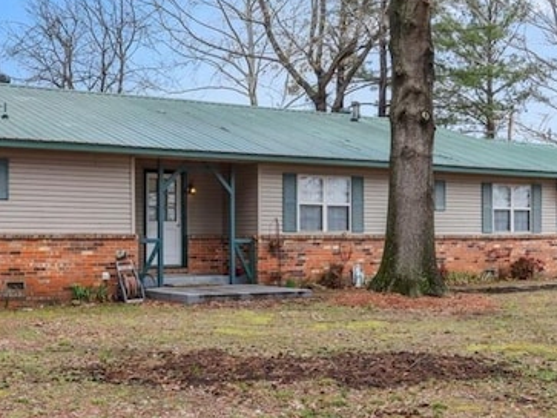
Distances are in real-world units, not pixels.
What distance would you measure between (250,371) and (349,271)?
399 inches

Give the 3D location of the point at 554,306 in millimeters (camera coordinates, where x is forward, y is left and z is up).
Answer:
(13545, -4346, -1546)

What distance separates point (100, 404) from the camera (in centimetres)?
582

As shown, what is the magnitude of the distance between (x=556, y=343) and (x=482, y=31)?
2571cm

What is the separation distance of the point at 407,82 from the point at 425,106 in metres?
0.53

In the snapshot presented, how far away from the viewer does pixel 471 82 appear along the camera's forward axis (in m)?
32.5

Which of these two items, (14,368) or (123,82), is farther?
(123,82)

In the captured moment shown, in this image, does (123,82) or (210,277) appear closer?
(210,277)

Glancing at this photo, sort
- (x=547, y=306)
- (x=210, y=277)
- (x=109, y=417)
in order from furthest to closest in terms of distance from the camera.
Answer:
(x=210, y=277) > (x=547, y=306) > (x=109, y=417)

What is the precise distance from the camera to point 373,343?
9025 millimetres

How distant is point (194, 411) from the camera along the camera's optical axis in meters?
5.73

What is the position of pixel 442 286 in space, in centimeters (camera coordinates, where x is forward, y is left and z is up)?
(1480, -284, -135)

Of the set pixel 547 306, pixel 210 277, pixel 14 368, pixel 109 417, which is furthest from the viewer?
pixel 210 277

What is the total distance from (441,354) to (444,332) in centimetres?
191

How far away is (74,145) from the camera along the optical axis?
1321cm

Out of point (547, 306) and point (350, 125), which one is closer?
point (547, 306)

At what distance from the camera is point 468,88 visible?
33.5m

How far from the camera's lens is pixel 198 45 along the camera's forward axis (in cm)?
3006

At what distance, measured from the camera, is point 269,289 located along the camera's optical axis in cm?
1474

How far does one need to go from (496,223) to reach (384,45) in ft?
42.5

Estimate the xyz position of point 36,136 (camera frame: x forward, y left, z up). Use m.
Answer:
(13.11, 3.82, 1.15)

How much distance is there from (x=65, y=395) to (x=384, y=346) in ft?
12.4

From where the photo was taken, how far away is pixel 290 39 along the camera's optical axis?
29974 mm
